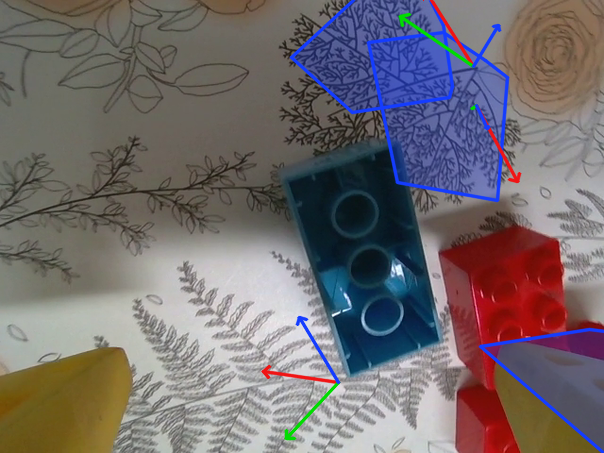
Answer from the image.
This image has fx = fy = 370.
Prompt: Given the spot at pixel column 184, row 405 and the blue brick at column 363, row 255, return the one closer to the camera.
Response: The blue brick at column 363, row 255

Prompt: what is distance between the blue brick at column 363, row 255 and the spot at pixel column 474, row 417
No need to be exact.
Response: Roughly 9 centimetres

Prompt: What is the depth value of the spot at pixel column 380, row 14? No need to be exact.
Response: Roughly 11 centimetres

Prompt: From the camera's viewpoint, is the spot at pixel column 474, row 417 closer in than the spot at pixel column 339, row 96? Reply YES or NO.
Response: NO

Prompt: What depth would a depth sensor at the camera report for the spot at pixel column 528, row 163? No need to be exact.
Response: Roughly 13 centimetres

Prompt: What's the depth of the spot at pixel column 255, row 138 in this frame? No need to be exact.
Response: Roughly 11 centimetres

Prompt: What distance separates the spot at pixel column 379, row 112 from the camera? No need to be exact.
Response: Roughly 11 centimetres

